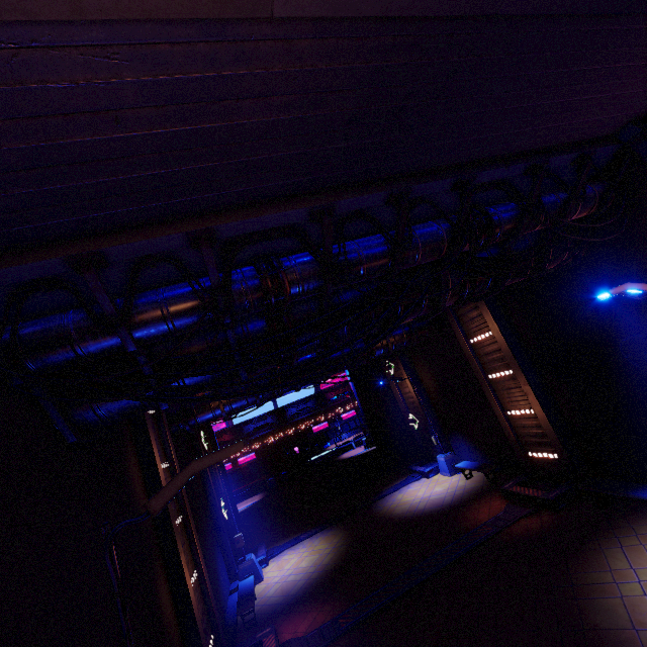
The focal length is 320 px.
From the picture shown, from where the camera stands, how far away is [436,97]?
169 inches

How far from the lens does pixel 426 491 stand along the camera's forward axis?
17.1 metres

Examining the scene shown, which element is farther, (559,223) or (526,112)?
(559,223)

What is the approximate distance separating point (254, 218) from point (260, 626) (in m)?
13.7

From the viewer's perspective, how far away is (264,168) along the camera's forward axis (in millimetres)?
4320

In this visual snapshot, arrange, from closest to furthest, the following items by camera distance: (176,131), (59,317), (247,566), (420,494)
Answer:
(176,131) < (59,317) < (247,566) < (420,494)

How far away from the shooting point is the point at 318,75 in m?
3.39

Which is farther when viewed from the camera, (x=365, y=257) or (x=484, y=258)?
(x=484, y=258)

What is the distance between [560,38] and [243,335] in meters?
6.47

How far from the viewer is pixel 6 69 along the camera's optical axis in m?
2.42

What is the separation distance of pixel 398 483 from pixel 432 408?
16.4ft

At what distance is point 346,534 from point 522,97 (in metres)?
17.7

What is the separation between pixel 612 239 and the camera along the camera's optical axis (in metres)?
9.09

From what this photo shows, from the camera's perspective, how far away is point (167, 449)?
1091 centimetres

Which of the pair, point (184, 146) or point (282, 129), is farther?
point (282, 129)

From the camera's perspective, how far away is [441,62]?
382cm

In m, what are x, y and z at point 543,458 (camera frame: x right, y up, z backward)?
(8.72, -5.35, -12.83)

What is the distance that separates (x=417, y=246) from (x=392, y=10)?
4154mm

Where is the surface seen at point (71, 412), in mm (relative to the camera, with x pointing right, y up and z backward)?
(-4337, -1538, -5562)

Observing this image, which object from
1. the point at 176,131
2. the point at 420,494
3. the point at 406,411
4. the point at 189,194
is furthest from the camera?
the point at 406,411

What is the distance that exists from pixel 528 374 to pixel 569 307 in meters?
2.94

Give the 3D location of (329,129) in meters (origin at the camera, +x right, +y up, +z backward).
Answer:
(0.07, 2.47, -4.13)

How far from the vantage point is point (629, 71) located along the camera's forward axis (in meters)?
5.38
